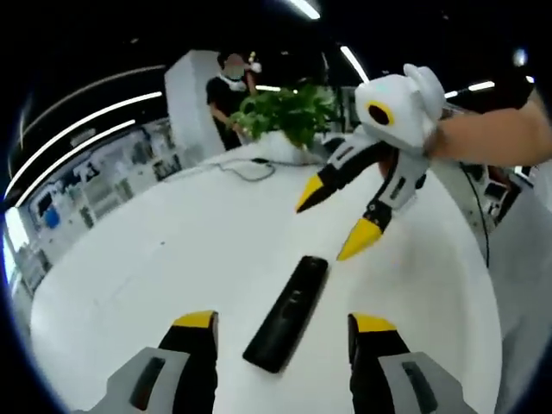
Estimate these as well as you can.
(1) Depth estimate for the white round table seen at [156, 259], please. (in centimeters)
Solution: 28.9 centimeters.
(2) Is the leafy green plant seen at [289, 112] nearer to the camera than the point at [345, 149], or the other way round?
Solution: The point at [345, 149].
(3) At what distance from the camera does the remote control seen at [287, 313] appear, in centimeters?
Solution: 18.2 centimeters.
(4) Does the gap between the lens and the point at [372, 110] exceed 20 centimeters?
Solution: No.
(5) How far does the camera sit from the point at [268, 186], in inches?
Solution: 19.0 inches.
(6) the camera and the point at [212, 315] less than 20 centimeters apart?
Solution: Yes.
